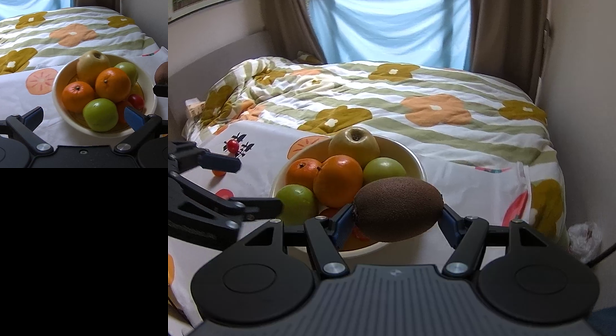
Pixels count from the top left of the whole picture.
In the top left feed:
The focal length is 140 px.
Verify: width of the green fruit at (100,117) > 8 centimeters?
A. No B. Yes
A.
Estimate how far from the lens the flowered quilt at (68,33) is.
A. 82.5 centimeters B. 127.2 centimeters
A.
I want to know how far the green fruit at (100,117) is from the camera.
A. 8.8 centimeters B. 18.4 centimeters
B.
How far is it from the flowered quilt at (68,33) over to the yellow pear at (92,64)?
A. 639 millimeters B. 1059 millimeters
A.
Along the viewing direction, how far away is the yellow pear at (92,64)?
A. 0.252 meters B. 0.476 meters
A.
